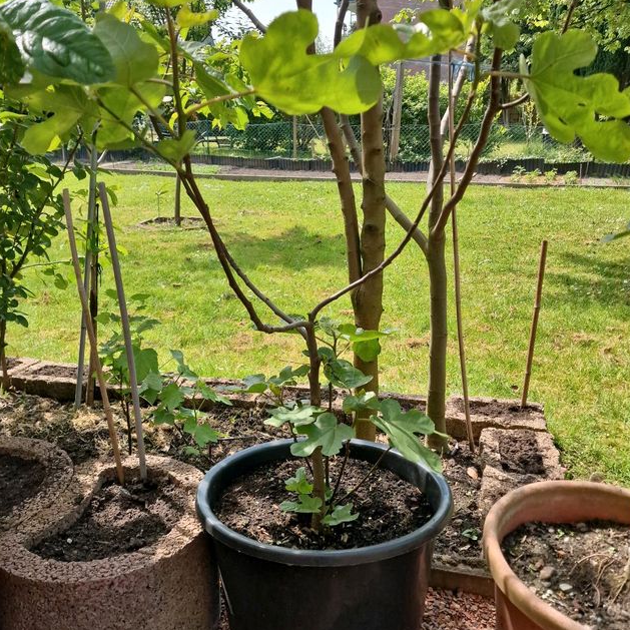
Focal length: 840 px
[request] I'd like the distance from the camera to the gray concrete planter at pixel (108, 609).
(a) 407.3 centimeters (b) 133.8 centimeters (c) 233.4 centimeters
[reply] b
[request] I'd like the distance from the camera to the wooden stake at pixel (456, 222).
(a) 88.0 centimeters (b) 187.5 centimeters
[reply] b
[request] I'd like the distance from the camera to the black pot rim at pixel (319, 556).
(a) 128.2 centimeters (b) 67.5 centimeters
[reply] a
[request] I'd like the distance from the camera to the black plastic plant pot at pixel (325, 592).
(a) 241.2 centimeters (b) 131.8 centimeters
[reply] b
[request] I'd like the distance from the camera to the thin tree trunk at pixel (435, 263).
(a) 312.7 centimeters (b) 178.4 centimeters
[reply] b
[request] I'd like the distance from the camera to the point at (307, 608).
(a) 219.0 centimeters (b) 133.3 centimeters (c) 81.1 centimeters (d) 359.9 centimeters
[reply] b
